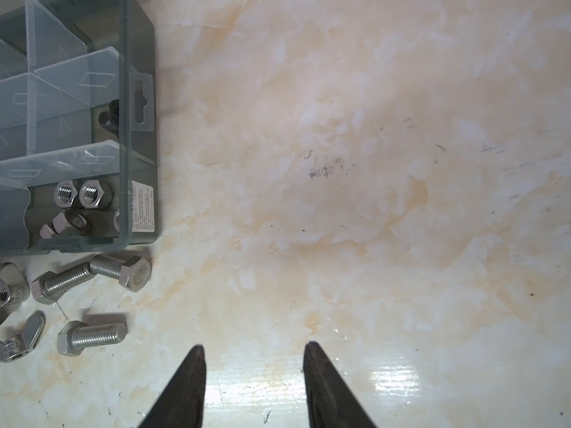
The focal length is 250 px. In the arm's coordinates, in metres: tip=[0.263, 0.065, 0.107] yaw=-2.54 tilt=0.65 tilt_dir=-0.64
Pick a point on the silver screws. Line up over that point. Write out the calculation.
Silver screws: at (90, 336)
Spot straight below the gripper: (290, 311)
Error right in the picture ~ -0.164 m
Error up in the picture ~ -0.023 m
Picture right, in the arm's axes = (cos(yaw), sin(yaw)) = (cos(-2.54), sin(-2.54)) = (-0.824, -0.566)
Picture up, in the arm's axes = (-sin(yaw), cos(yaw)) = (0.566, -0.824)
Move = error right * picture right + error up * picture up = -0.164 * (-0.824, -0.566) + (-0.023) * (0.566, -0.824) = (0.122, 0.112) m
Target = tip + move = (0.263, 0.065) + (0.122, 0.112) = (0.385, 0.177) m
Distance to move = sqrt(0.122**2 + 0.112**2) = 0.166 m
Lined up before the move (within 0.02 m)? 0.166 >= 0.02, so no
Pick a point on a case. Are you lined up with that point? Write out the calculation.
Case: at (137, 156)
Spot straight below the gripper: (290, 311)
Error right in the picture ~ -0.107 m
Error up in the picture ~ 0.107 m
Picture right, in the arm's axes = (cos(yaw), sin(yaw)) = (cos(-2.54), sin(-2.54)) = (-0.824, -0.566)
Picture up, in the arm's axes = (-sin(yaw), cos(yaw)) = (0.566, -0.824)
Move = error right * picture right + error up * picture up = -0.107 * (-0.824, -0.566) + 0.107 * (0.566, -0.824) = (0.149, -0.028) m
Target = tip + move = (0.263, 0.065) + (0.149, -0.028) = (0.412, 0.037) m
Distance to move = sqrt(0.149**2 + (-0.028)**2) = 0.152 m
Lined up (within 0.02 m)? 0.152 >= 0.02, so no
